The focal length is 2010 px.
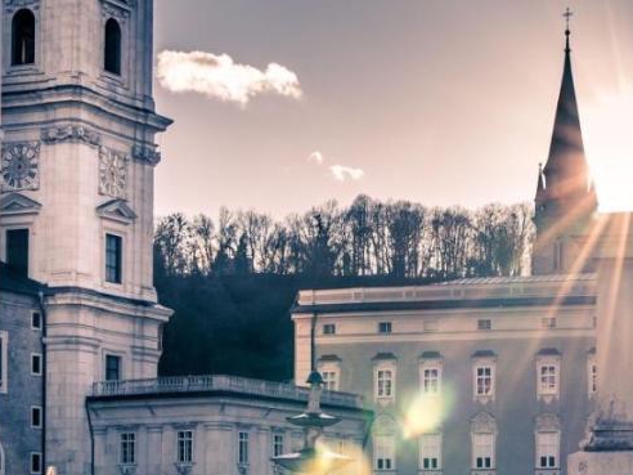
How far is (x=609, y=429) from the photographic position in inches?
618

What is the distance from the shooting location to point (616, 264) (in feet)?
52.5

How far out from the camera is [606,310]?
1599cm

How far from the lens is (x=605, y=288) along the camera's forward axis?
16.1 meters

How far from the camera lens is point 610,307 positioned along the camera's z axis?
15983mm
